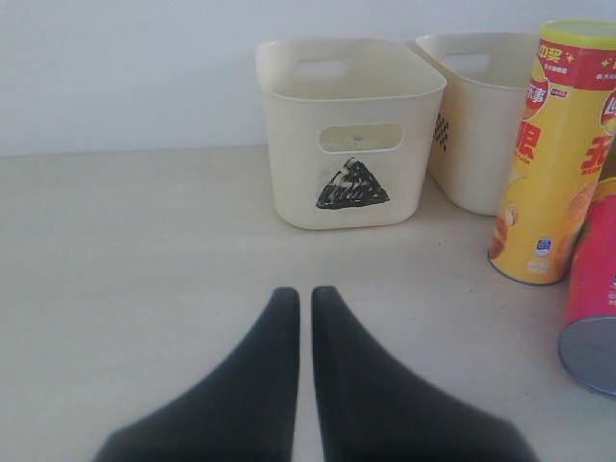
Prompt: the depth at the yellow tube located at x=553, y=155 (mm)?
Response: 351 mm

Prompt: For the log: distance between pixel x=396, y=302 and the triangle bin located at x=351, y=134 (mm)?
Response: 321 mm

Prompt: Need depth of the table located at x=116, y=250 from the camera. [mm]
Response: 458 mm

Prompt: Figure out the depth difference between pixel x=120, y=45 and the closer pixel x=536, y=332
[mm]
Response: 236 mm

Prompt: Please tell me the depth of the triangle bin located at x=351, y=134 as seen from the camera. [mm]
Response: 658 mm

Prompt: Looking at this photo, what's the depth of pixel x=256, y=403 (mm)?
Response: 62 mm

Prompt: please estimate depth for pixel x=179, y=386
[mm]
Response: 324 mm

